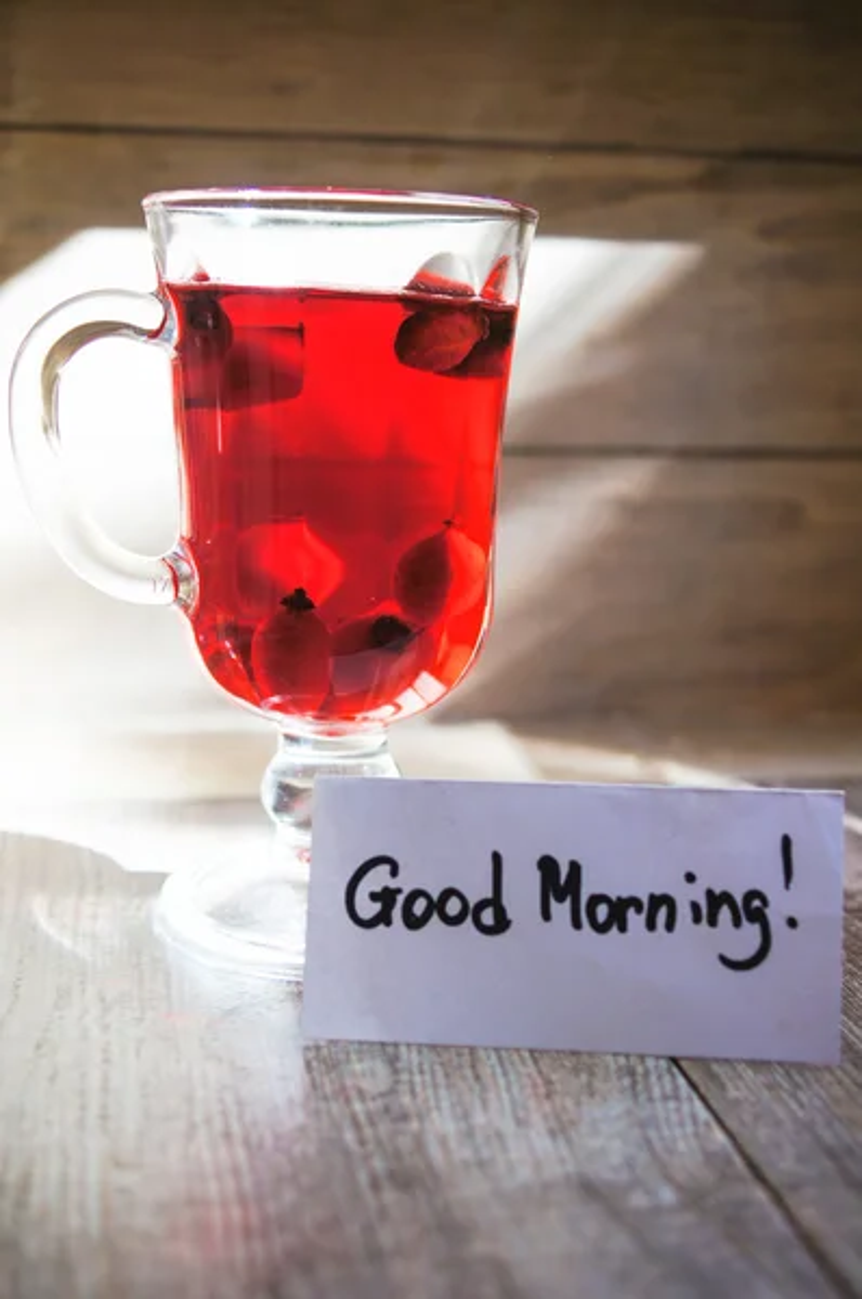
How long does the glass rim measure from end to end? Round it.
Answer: 7 cm
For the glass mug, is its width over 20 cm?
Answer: nope
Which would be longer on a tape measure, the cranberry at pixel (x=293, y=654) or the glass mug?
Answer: the glass mug
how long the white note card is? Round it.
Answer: 9 cm
